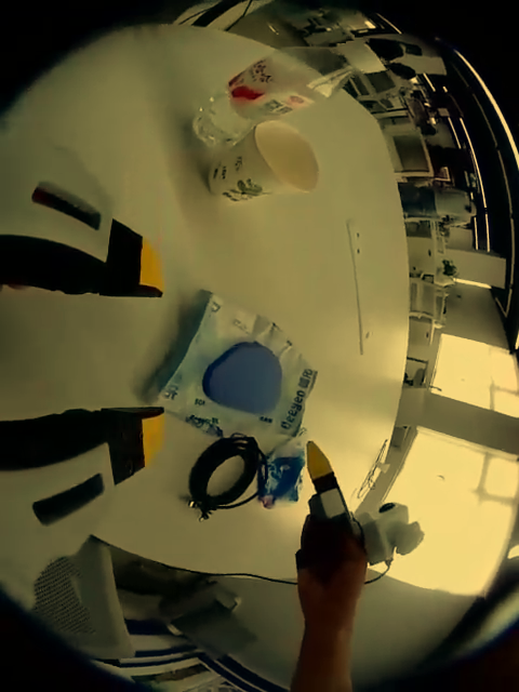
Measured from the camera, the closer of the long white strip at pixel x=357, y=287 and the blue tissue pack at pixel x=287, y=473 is the blue tissue pack.
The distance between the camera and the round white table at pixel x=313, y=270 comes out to 0.294 m.
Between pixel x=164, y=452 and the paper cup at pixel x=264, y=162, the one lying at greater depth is pixel x=164, y=452.
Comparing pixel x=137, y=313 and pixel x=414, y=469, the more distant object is pixel x=414, y=469.
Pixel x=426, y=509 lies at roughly 1.481 m from the camera.
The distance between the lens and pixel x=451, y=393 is 2.553 m.
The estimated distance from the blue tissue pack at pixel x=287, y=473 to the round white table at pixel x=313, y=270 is 0.311 m.
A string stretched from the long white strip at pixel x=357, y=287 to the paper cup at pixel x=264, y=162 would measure 0.346 m.
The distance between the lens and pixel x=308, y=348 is 0.322 m.
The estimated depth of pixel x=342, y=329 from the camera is 0.386 m.
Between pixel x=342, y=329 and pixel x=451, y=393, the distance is 3.564 m.
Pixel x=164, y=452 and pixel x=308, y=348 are 0.231 m apart.
